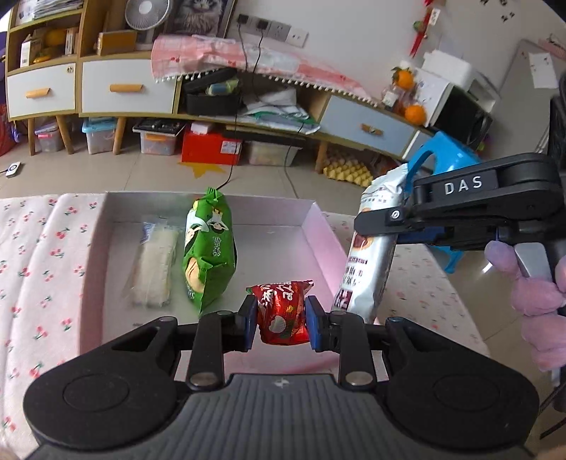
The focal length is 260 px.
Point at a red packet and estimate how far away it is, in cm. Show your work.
Position in the image: (282, 318)
Endpoints: (279, 283), (286, 345)
Size in pixels = sqrt((286 - 279)**2 + (345 - 283)**2) = 62 px
Actual size ~ 3.5 cm
Depth = focal length * actual size / size in pixels = 260 * 3.5 / 62 = 14.7 cm
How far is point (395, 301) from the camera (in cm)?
31.4
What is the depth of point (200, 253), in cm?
20.7
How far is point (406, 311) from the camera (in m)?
0.307
